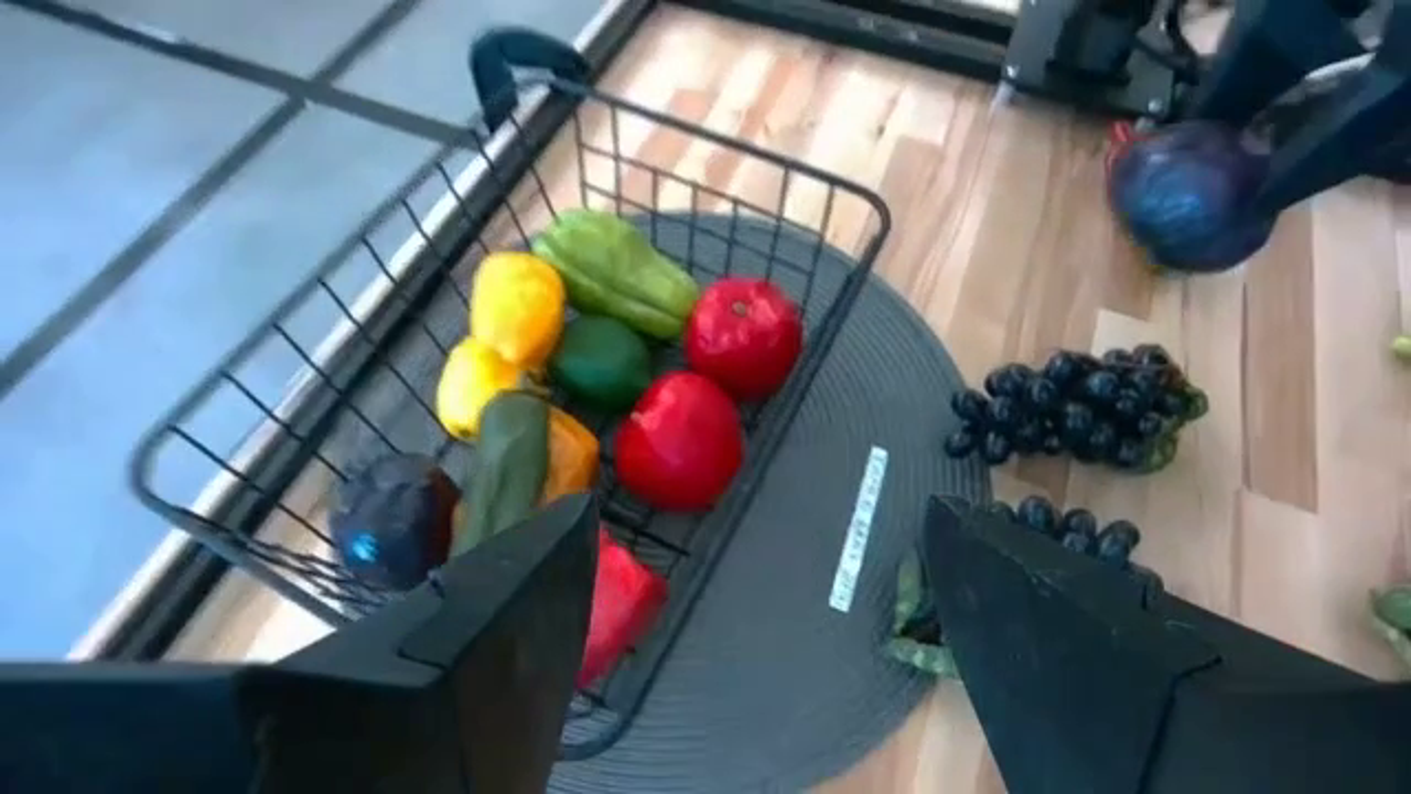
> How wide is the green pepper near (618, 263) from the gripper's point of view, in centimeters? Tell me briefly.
Side to side, the width of the green pepper near (618, 263) is about 5.4 cm.
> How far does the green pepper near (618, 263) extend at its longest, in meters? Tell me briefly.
The overall length of the green pepper near (618, 263) works out to 0.096 m.
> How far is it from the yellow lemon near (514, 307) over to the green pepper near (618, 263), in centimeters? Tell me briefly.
Between the yellow lemon near (514, 307) and the green pepper near (618, 263), the distance is 6.9 cm.
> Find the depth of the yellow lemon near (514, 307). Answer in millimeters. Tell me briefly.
The yellow lemon near (514, 307) lies at roughly 363 mm from the camera.
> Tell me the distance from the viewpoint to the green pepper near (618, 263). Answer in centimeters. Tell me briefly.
The estimated depth of the green pepper near (618, 263) from the camera is 40.2 cm.
